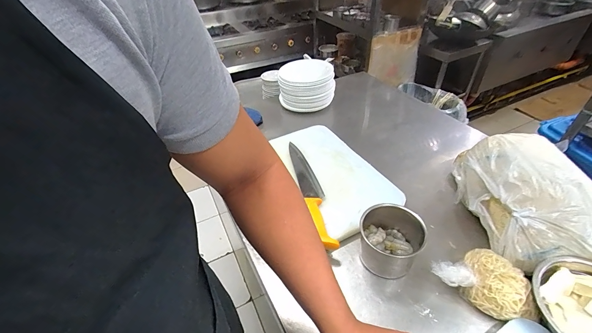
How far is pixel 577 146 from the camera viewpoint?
45.83 inches

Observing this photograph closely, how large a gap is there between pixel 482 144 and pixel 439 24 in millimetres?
1440

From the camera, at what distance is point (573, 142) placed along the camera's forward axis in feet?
3.801

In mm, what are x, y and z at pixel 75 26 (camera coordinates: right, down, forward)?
(-112, -71, 144)

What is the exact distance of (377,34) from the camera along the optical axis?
158.9 centimetres

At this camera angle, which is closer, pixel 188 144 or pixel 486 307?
pixel 188 144

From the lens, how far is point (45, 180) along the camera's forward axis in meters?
0.131

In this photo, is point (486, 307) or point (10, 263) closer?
point (10, 263)

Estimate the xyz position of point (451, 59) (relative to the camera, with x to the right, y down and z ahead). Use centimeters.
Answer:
(95.9, -65.7, 174.7)

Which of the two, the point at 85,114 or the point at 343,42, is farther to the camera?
the point at 343,42

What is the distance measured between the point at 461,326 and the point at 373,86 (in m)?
0.919

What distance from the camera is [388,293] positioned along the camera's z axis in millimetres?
521

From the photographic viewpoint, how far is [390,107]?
106.8 centimetres

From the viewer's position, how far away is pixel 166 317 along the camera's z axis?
0.214 meters

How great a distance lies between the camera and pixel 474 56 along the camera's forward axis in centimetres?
172.2

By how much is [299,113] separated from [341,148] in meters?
0.259

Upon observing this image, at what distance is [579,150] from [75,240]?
5.336 feet

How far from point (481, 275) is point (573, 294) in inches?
5.25

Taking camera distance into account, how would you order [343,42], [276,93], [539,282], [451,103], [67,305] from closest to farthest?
1. [67,305]
2. [539,282]
3. [276,93]
4. [451,103]
5. [343,42]

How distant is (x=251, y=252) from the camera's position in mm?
607

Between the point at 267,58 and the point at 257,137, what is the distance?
211.0 centimetres

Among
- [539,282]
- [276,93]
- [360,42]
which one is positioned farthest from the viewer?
[360,42]

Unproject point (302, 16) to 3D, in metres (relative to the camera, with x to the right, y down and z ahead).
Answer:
(0.058, -1.322, 2.495)
